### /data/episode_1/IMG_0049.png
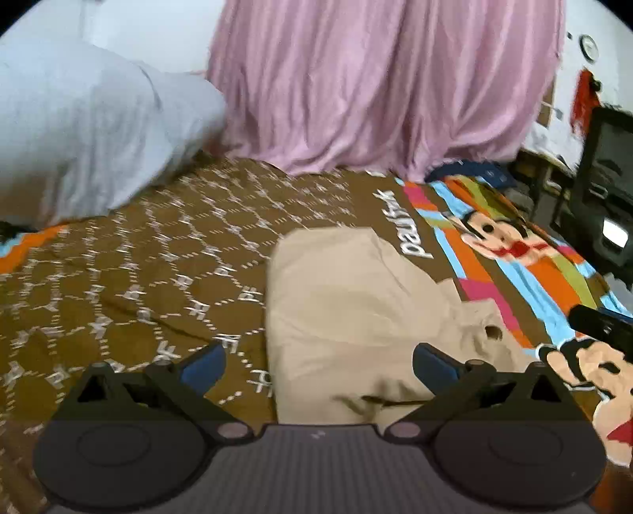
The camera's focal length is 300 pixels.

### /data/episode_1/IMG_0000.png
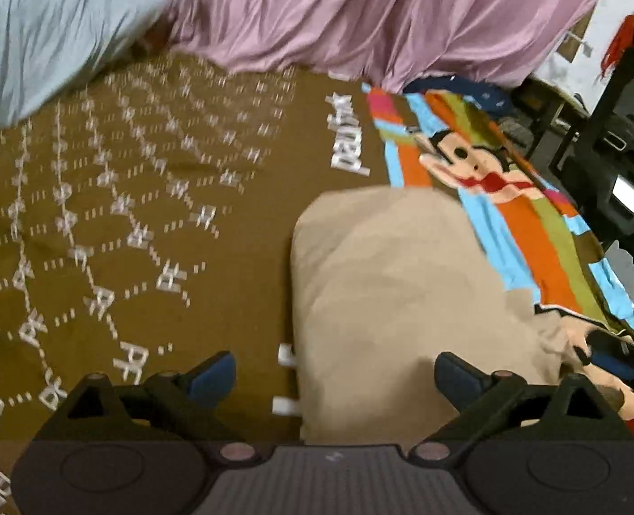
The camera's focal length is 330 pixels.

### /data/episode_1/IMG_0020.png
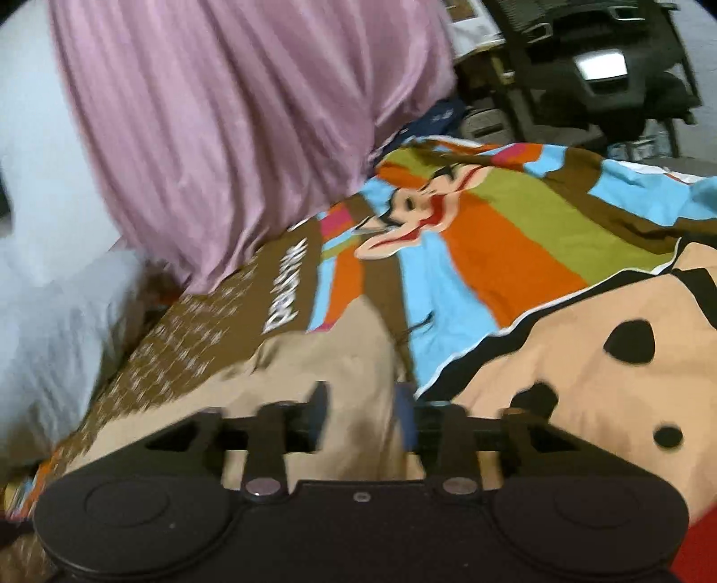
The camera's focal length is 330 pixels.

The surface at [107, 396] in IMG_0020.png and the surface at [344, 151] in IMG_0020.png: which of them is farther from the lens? surface at [344, 151] in IMG_0020.png
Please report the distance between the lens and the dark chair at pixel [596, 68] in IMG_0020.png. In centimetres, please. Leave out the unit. 44.1
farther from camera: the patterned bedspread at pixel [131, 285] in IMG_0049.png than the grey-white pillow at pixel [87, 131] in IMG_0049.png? no
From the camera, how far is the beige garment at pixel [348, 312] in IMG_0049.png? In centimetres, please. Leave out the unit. 28.0
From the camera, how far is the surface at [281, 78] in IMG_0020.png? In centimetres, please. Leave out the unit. 101.4
